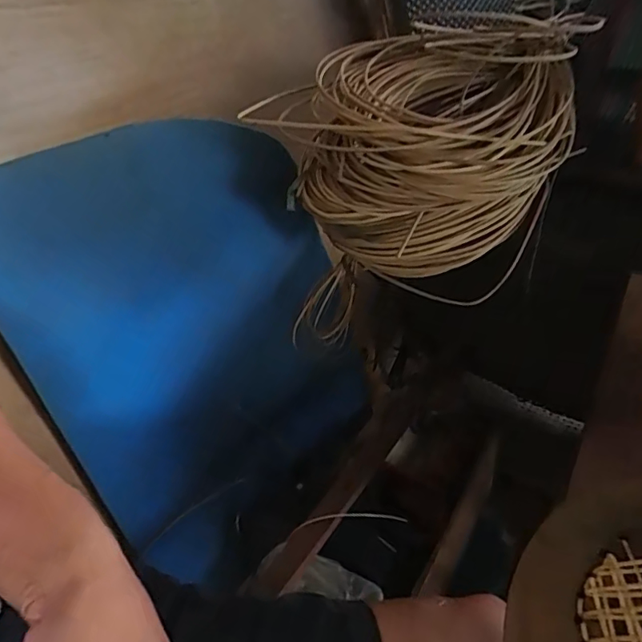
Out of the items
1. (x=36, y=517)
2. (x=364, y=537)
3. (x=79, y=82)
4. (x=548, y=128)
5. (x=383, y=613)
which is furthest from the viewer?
(x=364, y=537)

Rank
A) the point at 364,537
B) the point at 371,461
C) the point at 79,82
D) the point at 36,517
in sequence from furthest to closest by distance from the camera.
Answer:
1. the point at 371,461
2. the point at 364,537
3. the point at 79,82
4. the point at 36,517

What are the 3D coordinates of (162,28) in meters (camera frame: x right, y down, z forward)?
(-0.232, -0.430, 0.793)

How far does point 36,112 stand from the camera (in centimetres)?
64.7

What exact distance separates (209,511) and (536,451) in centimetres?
60.2

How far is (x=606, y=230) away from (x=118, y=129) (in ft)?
2.127

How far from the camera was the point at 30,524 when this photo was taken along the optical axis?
0.941 ft

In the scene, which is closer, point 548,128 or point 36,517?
point 36,517

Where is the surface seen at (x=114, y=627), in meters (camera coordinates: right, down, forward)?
(-0.095, 0.141, 0.248)

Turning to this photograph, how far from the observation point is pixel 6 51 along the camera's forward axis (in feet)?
2.036

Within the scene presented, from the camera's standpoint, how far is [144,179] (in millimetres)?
723

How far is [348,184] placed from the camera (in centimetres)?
57.6

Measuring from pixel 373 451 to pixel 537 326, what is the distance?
33.3 centimetres

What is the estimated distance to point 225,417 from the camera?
79.7 cm

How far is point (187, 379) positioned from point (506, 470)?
627 mm

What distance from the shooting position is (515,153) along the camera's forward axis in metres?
0.534

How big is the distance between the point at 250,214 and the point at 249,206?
0.012 m

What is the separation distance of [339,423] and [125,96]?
0.634 metres

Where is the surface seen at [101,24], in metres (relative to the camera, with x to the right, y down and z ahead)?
(-0.290, -0.391, 0.711)

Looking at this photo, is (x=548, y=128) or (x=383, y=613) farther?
(x=548, y=128)

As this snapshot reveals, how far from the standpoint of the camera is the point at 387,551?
2.493ft

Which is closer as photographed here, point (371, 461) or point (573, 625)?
point (573, 625)

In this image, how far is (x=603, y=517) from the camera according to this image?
1.154 ft
